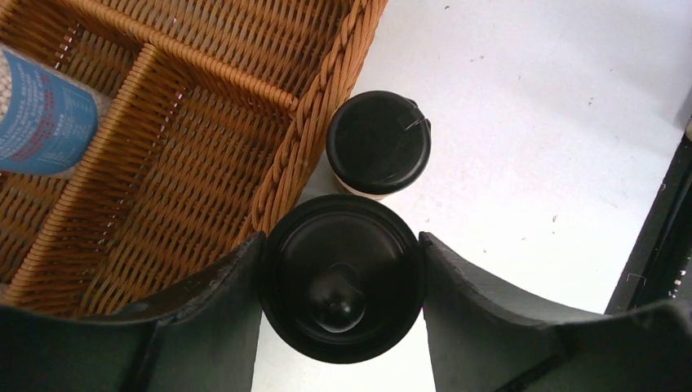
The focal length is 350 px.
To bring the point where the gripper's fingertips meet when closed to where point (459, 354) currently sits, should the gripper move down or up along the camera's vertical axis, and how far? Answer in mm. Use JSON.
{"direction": "down", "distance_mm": 24}

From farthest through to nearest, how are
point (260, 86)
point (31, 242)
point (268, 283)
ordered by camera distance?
1. point (31, 242)
2. point (260, 86)
3. point (268, 283)

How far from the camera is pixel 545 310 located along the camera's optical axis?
2.56 inches

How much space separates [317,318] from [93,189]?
0.534ft

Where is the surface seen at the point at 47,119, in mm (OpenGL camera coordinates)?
(-142, 37, -164)

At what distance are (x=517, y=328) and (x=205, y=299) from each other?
6.4 cm

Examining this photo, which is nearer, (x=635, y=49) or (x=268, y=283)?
(x=268, y=283)

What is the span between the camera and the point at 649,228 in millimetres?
237

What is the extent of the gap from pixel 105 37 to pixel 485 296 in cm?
27.6

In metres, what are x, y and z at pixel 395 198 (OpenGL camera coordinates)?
(0.032, -0.001, -0.237)

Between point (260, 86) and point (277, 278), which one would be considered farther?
point (260, 86)

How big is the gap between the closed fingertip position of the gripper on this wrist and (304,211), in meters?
0.027

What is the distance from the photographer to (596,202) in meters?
0.236

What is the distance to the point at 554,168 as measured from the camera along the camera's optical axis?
9.35 inches

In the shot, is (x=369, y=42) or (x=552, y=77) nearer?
(x=369, y=42)

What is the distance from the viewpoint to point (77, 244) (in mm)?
200

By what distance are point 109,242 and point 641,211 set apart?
14.00 inches

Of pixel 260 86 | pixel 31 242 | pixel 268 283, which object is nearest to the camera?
pixel 268 283

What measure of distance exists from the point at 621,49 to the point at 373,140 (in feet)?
0.739

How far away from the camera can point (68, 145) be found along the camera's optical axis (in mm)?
181

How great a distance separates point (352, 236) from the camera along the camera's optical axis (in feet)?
0.411

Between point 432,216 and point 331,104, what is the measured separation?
106mm

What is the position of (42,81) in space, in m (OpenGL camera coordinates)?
(-0.143, 0.054, -0.163)

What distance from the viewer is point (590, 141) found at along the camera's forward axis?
0.782 ft

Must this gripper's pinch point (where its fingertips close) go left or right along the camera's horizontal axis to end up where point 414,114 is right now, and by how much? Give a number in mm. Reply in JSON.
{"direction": "right", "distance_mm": 27}

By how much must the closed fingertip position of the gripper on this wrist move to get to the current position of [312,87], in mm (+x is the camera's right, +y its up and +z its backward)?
(-17, 74, -32)

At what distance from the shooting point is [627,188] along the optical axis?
0.776ft
